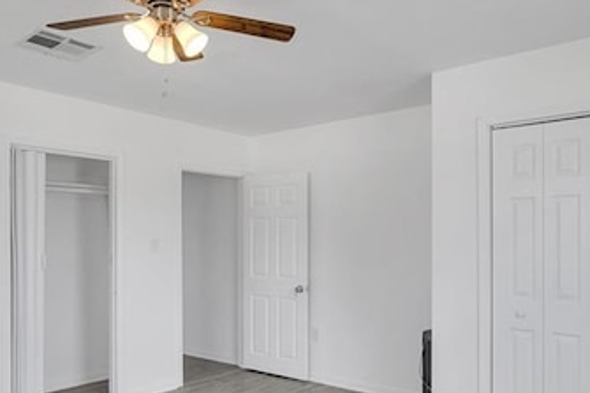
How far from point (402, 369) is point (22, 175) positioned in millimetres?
3504

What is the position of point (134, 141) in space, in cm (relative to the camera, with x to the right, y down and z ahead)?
(-143, -47, 475)

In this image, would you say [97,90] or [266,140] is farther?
[266,140]

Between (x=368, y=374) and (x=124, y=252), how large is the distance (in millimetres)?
2488

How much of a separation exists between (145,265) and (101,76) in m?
1.73

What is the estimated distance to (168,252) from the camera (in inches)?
193

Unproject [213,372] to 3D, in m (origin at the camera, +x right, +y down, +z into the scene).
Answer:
(-0.87, 1.92, 5.48)

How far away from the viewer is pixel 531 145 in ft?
10.3

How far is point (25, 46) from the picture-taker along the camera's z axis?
128 inches

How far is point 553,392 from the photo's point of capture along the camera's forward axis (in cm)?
294

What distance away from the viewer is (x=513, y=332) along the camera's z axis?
3130 millimetres

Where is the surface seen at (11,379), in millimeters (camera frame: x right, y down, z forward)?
(-2126, 1387, 3868)

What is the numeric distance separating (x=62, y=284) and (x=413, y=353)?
11.2 feet

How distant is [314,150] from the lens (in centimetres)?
528

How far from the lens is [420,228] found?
4.49 m

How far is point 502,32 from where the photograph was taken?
2.92 m

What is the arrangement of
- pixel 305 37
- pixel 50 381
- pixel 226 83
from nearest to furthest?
pixel 305 37 < pixel 226 83 < pixel 50 381

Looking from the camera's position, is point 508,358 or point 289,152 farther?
point 289,152

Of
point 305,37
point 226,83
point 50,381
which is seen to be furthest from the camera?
point 50,381

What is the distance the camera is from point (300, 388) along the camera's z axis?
4837 mm

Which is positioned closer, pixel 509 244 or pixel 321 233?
pixel 509 244

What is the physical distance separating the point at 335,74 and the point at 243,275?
2.74 m

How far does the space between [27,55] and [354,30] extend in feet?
6.79
